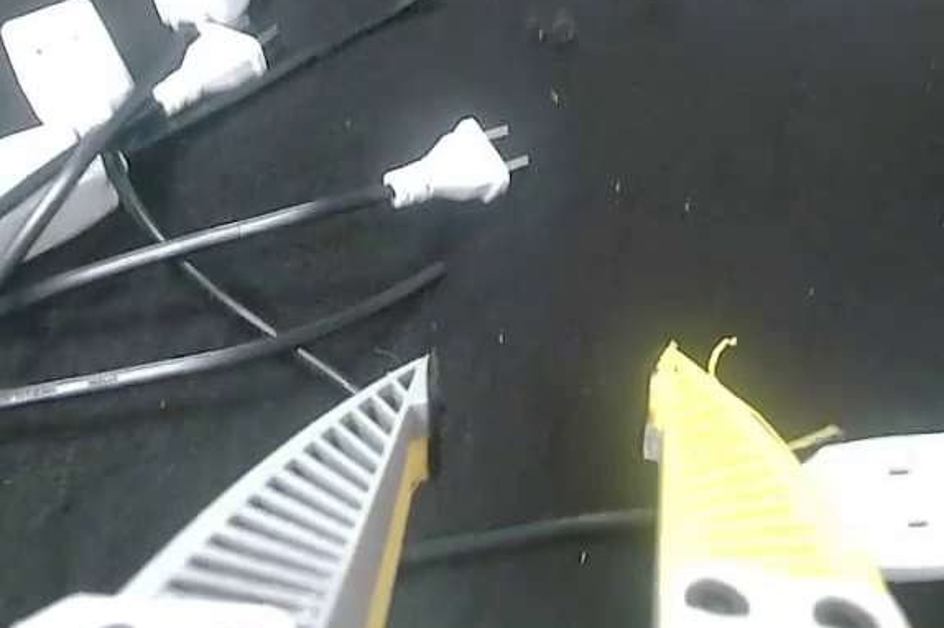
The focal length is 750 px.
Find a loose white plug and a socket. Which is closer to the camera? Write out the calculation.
Loose white plug: pixel (449, 166), depth ~ 22.8 cm
Socket: pixel (921, 505), depth ~ 17.1 cm
Comparison: 17.1 < 22.8
Answer: socket
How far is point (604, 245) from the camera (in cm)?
23.5
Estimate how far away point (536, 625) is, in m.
0.173
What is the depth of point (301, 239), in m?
0.230
